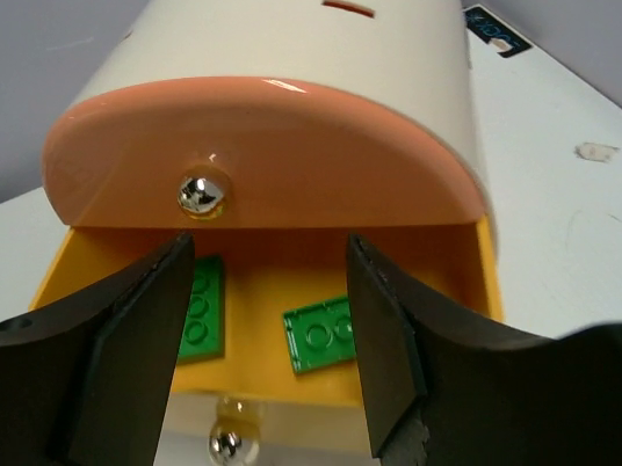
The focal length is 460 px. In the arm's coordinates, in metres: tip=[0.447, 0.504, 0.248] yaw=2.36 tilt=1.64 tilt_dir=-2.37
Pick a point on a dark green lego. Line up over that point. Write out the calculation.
Dark green lego: pixel (319, 327)
Spot straight below the gripper: (331, 378)
Offset right in the image ≈ -0.004 m
Offset up in the image ≈ 0.025 m
Image right, in the arm's axes = (cos(yaw), sin(yaw)) = (cos(2.36), sin(2.36)) = (-0.710, 0.704)
Image up, in the arm's axes = (-sin(yaw), cos(yaw)) = (-0.704, -0.710)
Move = offset right × image right + offset up × image up = -0.004 × (-0.710, 0.704) + 0.025 × (-0.704, -0.710) = (-0.015, -0.021) m
Goal = tip + move = (0.447, 0.504) + (-0.015, -0.021) = (0.432, 0.483) m
Length of the move = √((-0.015)² + (-0.021)²) = 0.026 m
Lined up to begin with (within 0.02 m)? 0.026 ≥ 0.02, so no
